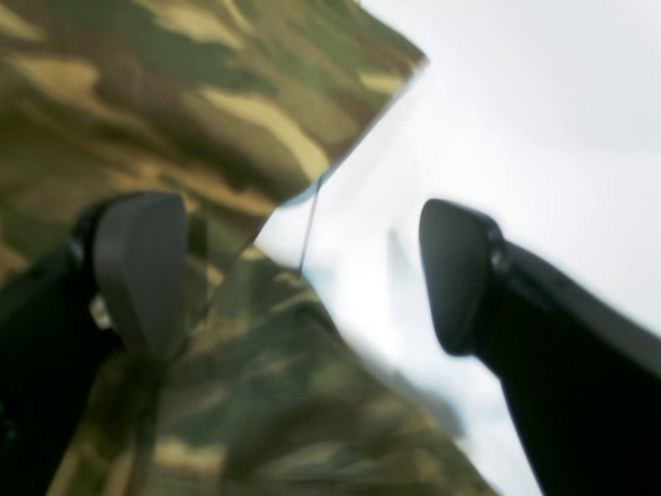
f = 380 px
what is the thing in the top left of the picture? it's a piece of camouflage-patterned fabric in green, brown and tan.
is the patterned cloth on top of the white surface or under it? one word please on
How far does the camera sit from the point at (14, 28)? Estimated at 5.9 in.
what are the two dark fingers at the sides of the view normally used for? gripping and picking things up
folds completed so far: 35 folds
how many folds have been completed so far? 35 folds
